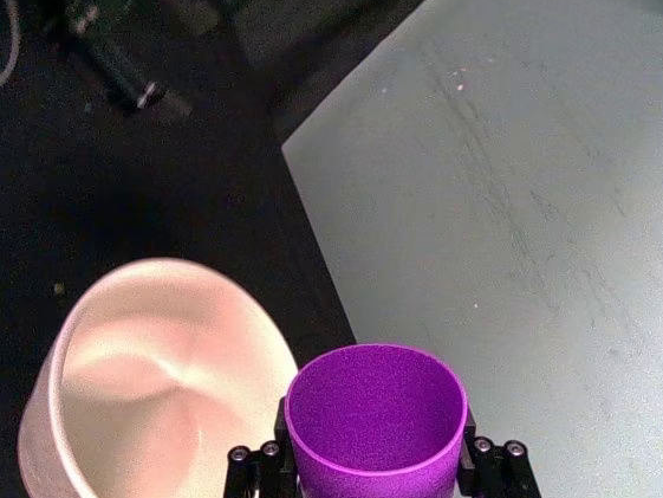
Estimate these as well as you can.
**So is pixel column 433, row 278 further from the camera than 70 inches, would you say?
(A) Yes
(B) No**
(B) No

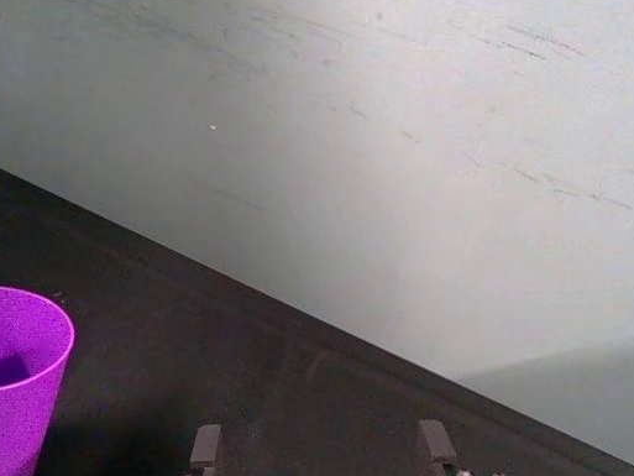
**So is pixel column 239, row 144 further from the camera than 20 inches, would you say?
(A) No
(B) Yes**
(B) Yes

